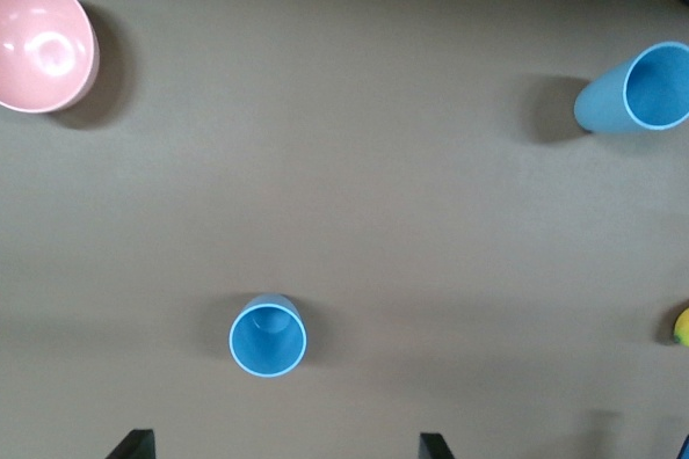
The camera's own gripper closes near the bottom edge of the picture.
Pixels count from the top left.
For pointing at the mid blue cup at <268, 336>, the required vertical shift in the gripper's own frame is down.
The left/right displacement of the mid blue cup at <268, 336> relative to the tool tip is 5 centimetres left.
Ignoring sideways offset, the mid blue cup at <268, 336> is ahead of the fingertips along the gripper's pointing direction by 38 centimetres.
